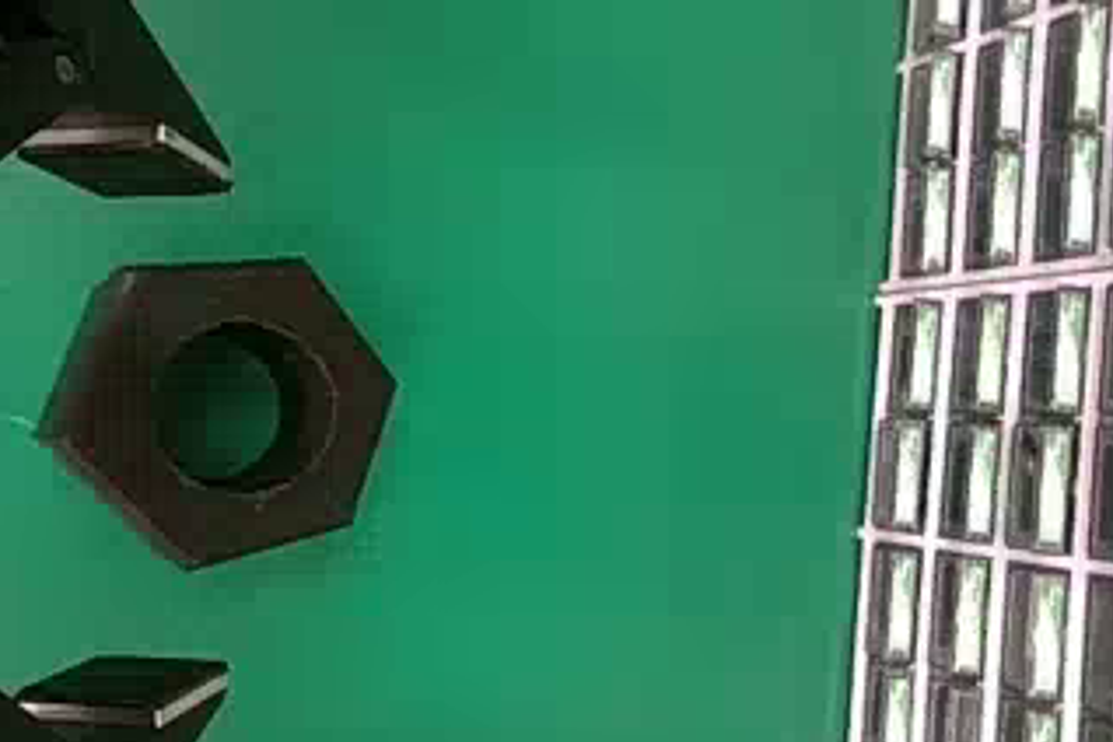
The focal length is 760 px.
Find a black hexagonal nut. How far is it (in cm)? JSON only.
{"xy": [264, 306], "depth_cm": 21.7}
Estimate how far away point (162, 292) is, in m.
0.200
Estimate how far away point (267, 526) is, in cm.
22.3
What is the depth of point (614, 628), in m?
0.390
